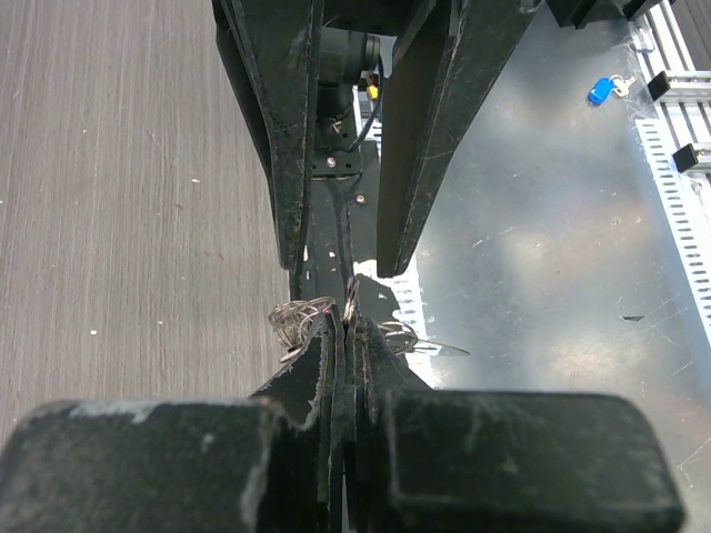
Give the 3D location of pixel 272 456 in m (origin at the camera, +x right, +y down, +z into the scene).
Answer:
(-0.006, 0.014, 0.033)

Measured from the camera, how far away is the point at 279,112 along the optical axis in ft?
0.309

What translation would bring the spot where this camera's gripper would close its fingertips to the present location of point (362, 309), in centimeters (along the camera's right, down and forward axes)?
(1.0, 2.4, 30.8)

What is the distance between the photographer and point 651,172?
0.562 meters

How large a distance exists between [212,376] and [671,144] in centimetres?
64.5

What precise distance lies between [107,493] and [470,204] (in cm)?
51.4

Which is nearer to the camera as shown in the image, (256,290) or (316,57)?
(316,57)

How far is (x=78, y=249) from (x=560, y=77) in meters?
0.630

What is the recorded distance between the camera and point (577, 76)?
595 millimetres

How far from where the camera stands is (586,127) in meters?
0.571

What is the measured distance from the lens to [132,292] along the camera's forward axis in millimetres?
433

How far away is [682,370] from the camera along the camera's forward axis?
1.588ft

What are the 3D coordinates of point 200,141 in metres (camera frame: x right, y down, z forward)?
(-0.178, -0.145, 0.494)

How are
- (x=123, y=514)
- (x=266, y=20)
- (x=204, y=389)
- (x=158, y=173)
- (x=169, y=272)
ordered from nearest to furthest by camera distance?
(x=123, y=514) < (x=266, y=20) < (x=204, y=389) < (x=169, y=272) < (x=158, y=173)

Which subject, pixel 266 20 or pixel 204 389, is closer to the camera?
pixel 266 20

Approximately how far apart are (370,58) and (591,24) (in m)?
0.423

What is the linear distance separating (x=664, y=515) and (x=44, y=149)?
583 millimetres

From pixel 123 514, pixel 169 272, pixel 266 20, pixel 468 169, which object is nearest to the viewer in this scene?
pixel 123 514

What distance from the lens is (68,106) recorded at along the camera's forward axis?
0.485 meters

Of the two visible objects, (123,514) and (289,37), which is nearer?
(123,514)

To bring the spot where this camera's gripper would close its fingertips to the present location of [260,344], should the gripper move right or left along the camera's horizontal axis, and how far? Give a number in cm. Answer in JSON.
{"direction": "left", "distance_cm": 9.2}

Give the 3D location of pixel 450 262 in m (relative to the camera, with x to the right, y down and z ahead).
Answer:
(0.105, -0.007, 0.487)

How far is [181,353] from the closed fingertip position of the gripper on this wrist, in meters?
0.326

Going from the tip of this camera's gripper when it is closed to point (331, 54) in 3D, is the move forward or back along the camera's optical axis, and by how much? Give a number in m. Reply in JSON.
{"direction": "forward", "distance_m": 0.247}

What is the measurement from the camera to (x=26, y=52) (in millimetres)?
498

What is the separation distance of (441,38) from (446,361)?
0.395 metres

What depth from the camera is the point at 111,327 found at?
1.382 feet
